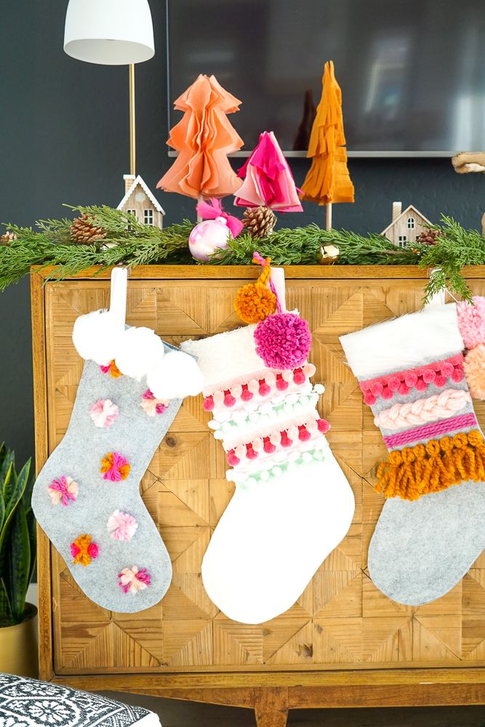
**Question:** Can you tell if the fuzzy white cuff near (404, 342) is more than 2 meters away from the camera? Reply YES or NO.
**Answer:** NO

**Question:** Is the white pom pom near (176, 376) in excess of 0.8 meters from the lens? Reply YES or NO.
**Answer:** YES

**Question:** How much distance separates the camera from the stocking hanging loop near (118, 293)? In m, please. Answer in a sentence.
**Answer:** From where the picture was taken, the stocking hanging loop near (118, 293) is about 1.22 meters away.

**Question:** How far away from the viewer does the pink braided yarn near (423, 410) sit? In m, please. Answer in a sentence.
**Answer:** The pink braided yarn near (423, 410) has a depth from the camera of 1.24 meters.

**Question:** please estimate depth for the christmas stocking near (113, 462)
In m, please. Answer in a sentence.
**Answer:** The christmas stocking near (113, 462) is at a depth of 1.25 meters.

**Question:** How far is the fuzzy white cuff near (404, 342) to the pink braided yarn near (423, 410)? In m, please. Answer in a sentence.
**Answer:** A string stretched from the fuzzy white cuff near (404, 342) to the pink braided yarn near (423, 410) would measure 0.10 meters.

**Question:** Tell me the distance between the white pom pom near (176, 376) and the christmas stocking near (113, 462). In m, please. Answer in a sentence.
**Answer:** A string stretched from the white pom pom near (176, 376) to the christmas stocking near (113, 462) would measure 0.17 meters.

